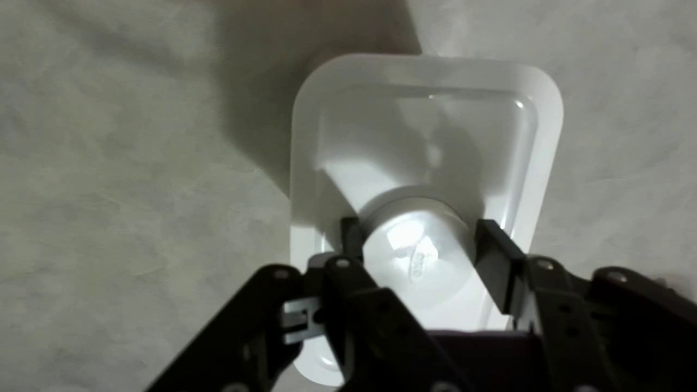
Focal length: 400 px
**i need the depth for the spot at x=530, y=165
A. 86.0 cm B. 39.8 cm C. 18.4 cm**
C. 18.4 cm

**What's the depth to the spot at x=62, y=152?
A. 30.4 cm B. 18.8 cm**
A. 30.4 cm

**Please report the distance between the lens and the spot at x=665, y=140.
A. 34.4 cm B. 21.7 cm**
A. 34.4 cm

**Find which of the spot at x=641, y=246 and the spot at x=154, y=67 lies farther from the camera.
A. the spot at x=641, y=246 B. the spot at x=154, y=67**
A. the spot at x=641, y=246

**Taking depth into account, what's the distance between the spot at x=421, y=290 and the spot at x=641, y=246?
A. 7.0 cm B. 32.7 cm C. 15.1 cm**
B. 32.7 cm

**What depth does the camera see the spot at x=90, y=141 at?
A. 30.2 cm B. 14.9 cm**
A. 30.2 cm

